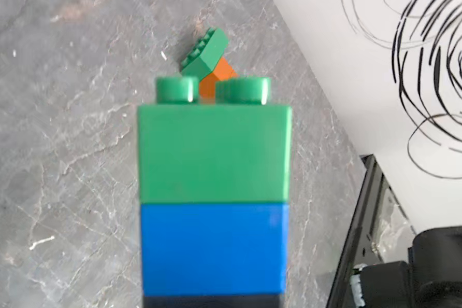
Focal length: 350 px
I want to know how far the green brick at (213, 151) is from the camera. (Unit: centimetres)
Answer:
~7.4 centimetres
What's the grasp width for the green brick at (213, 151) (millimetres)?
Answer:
~20 millimetres
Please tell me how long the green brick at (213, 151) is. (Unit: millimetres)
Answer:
~32 millimetres
